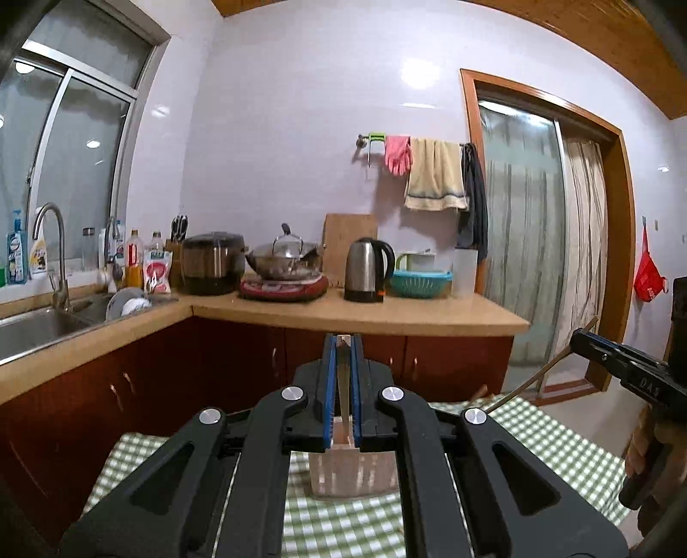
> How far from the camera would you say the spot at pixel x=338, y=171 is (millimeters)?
1258
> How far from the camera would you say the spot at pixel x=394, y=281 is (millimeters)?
1052
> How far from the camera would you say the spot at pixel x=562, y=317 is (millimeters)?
1301
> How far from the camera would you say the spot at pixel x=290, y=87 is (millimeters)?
1224
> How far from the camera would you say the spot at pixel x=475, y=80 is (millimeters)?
1089
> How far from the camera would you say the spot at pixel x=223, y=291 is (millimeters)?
967
